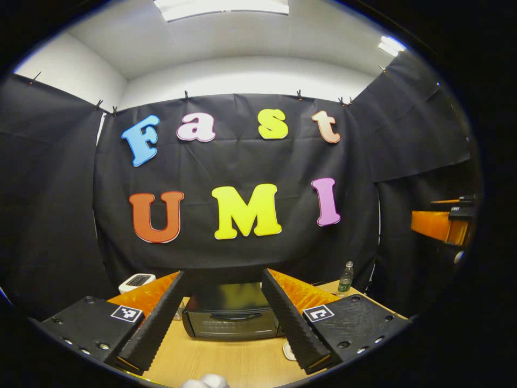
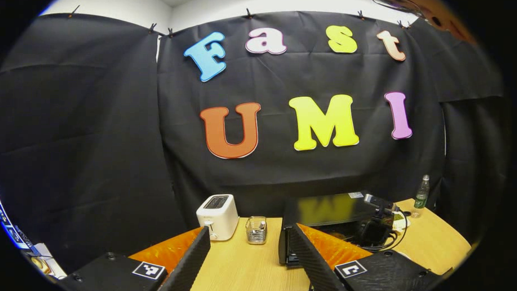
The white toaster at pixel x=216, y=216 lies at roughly 56.8 centimetres from the camera.
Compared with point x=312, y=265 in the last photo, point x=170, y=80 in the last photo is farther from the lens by 77.0 centimetres.
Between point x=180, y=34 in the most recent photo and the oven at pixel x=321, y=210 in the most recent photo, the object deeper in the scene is point x=180, y=34 in the most recent photo.
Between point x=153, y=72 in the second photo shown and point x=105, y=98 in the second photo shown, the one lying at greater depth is point x=153, y=72 in the second photo shown.
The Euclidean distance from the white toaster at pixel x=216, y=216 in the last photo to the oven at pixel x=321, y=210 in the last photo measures 35.5 centimetres.
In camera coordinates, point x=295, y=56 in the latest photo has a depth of 84.2 centimetres.
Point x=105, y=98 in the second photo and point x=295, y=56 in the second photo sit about 96.6 centimetres from each other.
